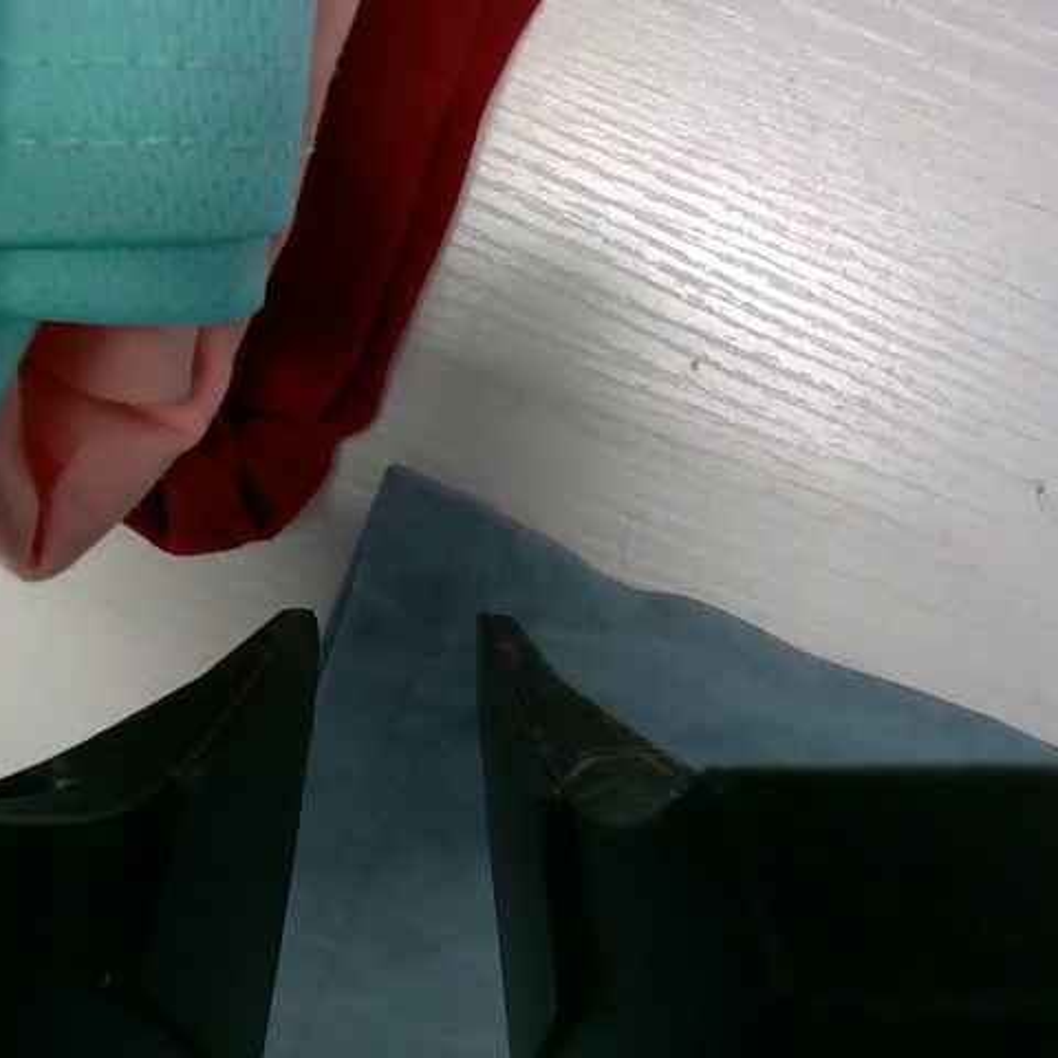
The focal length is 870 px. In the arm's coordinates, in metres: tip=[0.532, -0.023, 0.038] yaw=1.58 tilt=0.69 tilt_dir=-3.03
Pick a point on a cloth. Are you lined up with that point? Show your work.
Cloth: at (389, 968)
Going straight down, the gripper lands at: (405, 605)
Gap right in the image ≈ -0.005 m
Gap up in the image ≈ -0.084 m
Image right, in the arm's axes = (cos(yaw), sin(yaw)) = (cos(1.58), sin(1.58)) = (-0.009, 1.000)
Image up, in the arm's axes = (-sin(yaw), cos(yaw)) = (-1.000, -0.009)
Move = gap right × image right + gap up × image up = -0.005 × (-0.009, 1.000) + (-0.084) × (-1.000, -0.009) = (0.084, -0.004) m
Goal = tip + move = (0.532, -0.023) + (0.084, -0.004) = (0.616, -0.027) m
Length of the move = √(0.084² + (-0.004)²) = 0.084 m
Lined up (within 0.02 m)? 0.084 ≥ 0.02, so no
